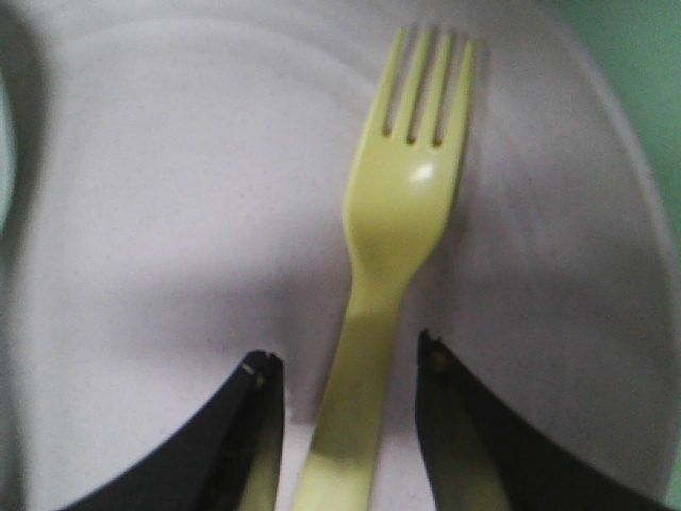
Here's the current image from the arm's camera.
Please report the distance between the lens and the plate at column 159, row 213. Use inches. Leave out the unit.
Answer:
5.5
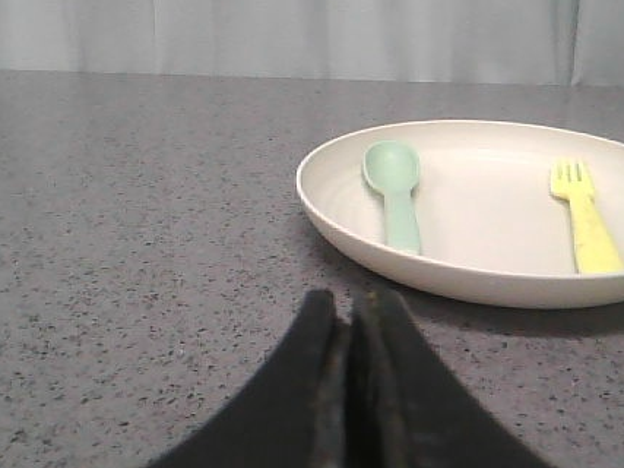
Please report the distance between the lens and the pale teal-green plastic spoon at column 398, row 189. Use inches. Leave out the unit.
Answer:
16.6
